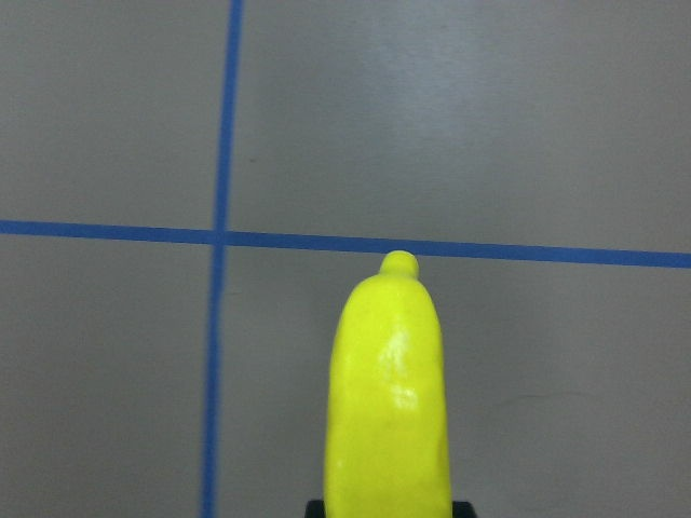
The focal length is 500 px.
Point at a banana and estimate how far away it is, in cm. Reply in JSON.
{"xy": [387, 445], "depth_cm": 13.1}
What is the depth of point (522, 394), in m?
0.325
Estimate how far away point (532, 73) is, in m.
0.357
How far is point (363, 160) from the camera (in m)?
0.353
